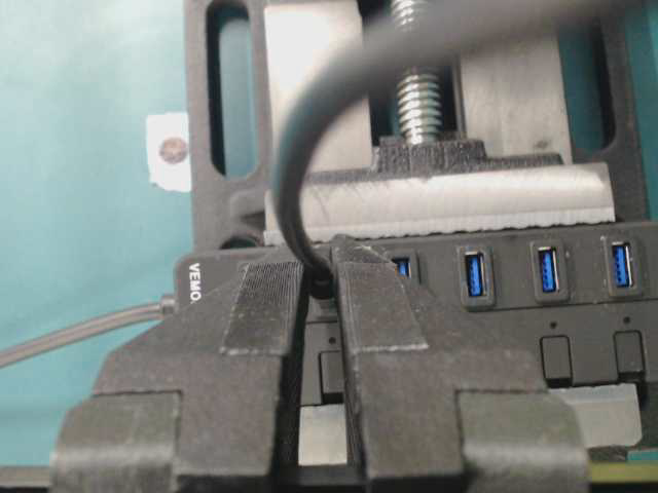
Question: What distance is point (567,203) from the camera at?
(A) 11.6 in (B) 7.5 in (C) 4.8 in (D) 18.1 in
Answer: (B)

Question: Need depth of point (109,117) from the camera.
(A) 18.2 in (B) 10.1 in
Answer: (B)

Question: I want to know how far point (443,104) is from the camera.
(A) 9.3 in (B) 3.3 in (C) 5.6 in
Answer: (A)

Question: Estimate the camera's range to point (375,178).
(A) 4.9 in (B) 7.7 in
Answer: (B)

Question: camera to point (476,273) longer than camera to point (579,96)?
(A) No (B) Yes
Answer: (A)

